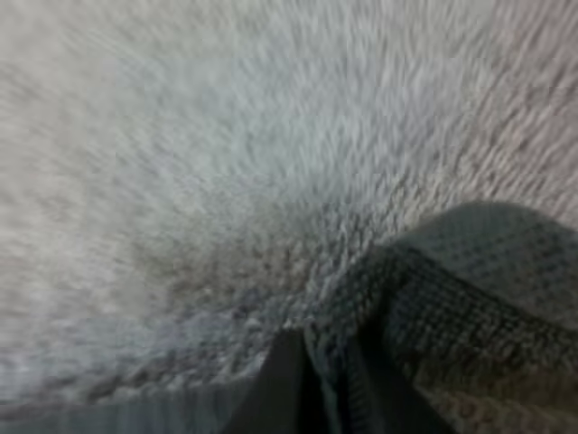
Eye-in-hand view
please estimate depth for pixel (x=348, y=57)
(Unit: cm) around 13.3 centimetres
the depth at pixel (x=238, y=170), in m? around 0.143 metres
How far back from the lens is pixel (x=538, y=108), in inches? around 5.1 inches
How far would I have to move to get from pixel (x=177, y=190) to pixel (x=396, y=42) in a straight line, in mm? around 67 millimetres
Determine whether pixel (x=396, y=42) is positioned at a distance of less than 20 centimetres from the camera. yes
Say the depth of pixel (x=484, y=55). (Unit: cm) around 12.8 centimetres
